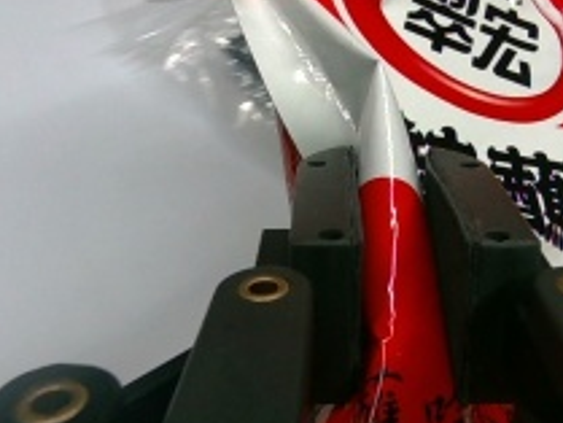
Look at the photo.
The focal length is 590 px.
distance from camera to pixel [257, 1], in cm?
12.8 centimetres

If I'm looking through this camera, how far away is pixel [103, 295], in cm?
22.4 centimetres

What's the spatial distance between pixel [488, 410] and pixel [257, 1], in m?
0.094 metres

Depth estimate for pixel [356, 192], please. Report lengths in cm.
9.7 centimetres

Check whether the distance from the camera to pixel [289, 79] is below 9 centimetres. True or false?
False

